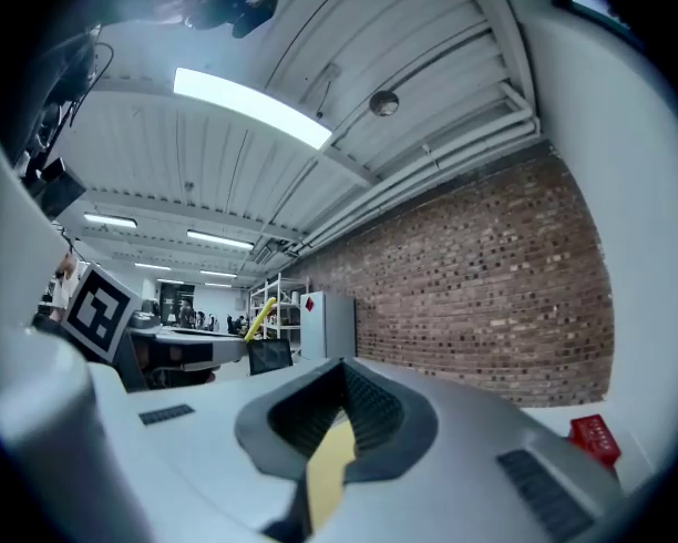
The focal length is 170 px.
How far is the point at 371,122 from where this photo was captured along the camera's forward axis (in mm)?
1218

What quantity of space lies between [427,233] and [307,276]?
95.52 inches

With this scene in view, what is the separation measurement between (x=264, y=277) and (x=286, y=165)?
385.4cm

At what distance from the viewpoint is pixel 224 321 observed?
15.309 feet

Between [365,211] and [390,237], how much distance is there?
0.454m

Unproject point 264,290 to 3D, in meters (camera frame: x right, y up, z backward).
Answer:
(-1.692, -0.434, -3.601)

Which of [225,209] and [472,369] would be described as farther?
[225,209]

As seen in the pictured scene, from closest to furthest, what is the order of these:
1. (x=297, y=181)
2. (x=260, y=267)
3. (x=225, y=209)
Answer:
(x=297, y=181) → (x=225, y=209) → (x=260, y=267)

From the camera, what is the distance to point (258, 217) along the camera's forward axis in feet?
8.732

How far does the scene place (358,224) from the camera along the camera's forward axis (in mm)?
2359

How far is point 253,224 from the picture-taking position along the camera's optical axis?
2676 mm

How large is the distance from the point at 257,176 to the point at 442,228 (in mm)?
2173

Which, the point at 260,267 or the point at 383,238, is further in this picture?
the point at 260,267

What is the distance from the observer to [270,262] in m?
4.218

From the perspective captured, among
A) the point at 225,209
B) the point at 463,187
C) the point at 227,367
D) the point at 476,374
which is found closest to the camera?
the point at 476,374

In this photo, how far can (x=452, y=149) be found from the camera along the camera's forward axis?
1.043 meters

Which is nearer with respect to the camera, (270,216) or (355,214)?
(355,214)

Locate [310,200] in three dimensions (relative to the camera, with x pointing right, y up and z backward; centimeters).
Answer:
(-41.7, 104.9, -233.7)

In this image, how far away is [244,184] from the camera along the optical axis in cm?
188.6

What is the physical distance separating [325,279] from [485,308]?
91.08 inches

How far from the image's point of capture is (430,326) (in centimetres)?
144.2

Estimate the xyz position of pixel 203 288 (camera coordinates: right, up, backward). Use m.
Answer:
(-4.314, -0.527, -4.496)

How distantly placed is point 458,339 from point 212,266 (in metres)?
5.945
